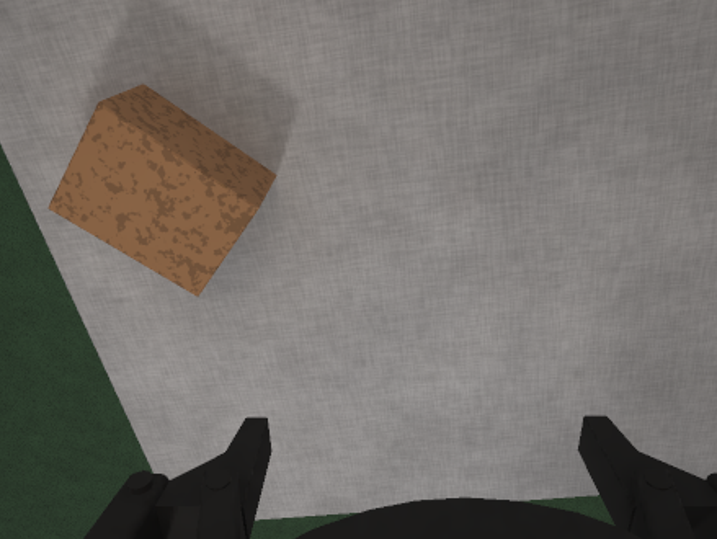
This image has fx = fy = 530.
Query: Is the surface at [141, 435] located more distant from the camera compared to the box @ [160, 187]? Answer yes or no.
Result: Yes.
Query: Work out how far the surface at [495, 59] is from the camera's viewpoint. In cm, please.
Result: Depth: 23.7cm.
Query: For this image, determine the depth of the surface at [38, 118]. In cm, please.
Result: Depth: 25.6cm.
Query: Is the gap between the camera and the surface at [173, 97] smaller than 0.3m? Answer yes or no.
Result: Yes.
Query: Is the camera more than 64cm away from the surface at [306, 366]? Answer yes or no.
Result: No.
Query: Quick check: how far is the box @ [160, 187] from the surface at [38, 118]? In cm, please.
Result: About 8.9cm, straight-line.
